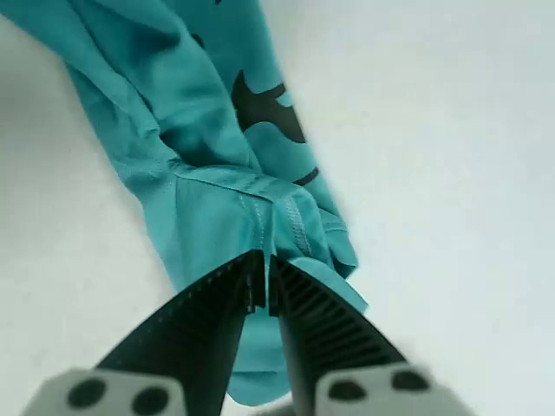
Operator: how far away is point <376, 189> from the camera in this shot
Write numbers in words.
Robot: two hundred thirty-two millimetres
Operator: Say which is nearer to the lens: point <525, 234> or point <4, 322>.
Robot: point <4, 322>
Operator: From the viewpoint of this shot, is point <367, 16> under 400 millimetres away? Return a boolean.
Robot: true
